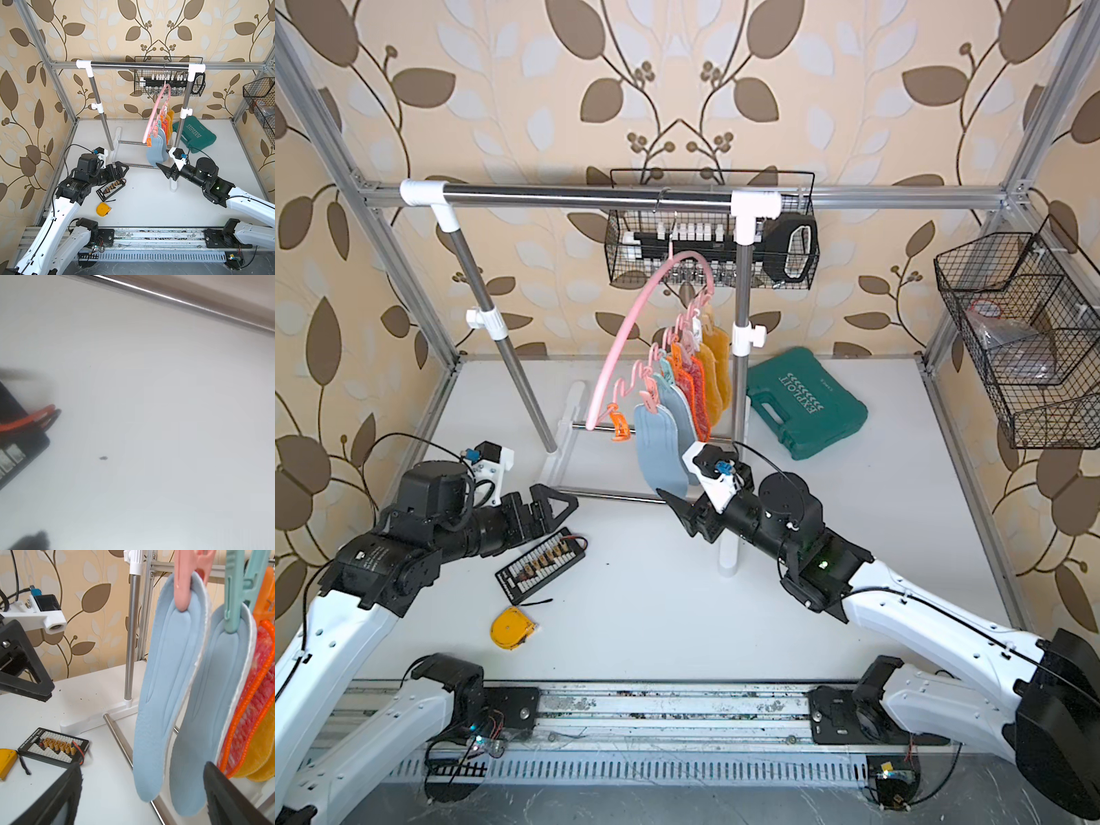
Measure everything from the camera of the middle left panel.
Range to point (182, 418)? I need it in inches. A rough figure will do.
That's 13 inches.

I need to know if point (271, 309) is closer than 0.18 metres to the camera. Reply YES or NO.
NO

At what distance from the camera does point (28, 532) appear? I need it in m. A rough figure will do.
Roughly 0.28 metres.

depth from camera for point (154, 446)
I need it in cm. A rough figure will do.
Close to 32 centimetres.

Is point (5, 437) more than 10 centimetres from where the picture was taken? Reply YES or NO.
YES

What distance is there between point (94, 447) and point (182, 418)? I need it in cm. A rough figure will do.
Roughly 8 centimetres in a straight line.

